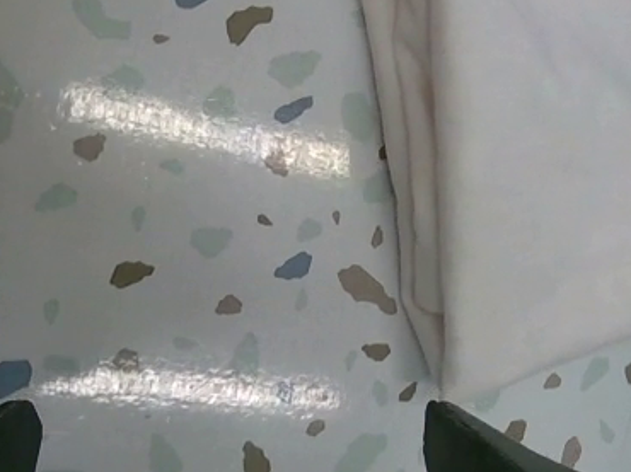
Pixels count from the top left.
Operator: In the approach direction, what's the distance between the fingertips and the cloth located at 592,162?
Robot: 5.0 in
Operator: Estimate how far the cloth located at 592,162 sits to the left or right of the gripper tips.
Robot: 5.3 in right
